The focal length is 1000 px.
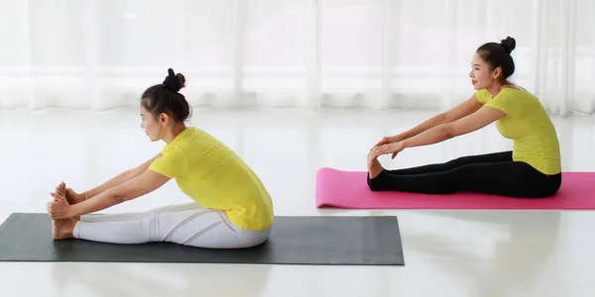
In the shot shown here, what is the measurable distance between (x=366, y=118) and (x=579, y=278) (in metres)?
2.91

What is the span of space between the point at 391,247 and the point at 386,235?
14 centimetres

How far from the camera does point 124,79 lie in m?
6.33

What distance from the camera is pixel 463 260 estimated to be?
3.44m

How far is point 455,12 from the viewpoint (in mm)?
6121

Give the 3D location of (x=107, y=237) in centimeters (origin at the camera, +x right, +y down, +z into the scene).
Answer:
(-67, 32, 356)

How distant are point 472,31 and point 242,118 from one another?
1.51m

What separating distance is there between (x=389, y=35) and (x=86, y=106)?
195cm

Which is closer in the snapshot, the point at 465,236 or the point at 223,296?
the point at 223,296

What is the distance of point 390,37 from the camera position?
6207 millimetres

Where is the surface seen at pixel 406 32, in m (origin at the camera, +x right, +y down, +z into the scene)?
(0.67, -0.72, 6.20)

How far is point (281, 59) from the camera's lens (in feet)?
20.7

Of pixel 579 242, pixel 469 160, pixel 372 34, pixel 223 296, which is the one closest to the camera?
pixel 223 296

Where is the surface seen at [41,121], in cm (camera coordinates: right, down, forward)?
(-151, -16, 592)

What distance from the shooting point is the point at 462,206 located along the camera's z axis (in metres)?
4.09

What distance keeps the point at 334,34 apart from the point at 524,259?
3.05m

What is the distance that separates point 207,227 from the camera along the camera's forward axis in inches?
138

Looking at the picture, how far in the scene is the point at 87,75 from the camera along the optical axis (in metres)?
6.27

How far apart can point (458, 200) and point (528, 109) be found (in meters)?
0.47

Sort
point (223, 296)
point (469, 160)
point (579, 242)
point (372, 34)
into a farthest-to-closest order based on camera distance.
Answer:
point (372, 34) > point (469, 160) > point (579, 242) > point (223, 296)

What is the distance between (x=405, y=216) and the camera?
398 centimetres

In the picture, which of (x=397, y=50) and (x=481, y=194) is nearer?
(x=481, y=194)

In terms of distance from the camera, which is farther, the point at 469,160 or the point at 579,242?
the point at 469,160
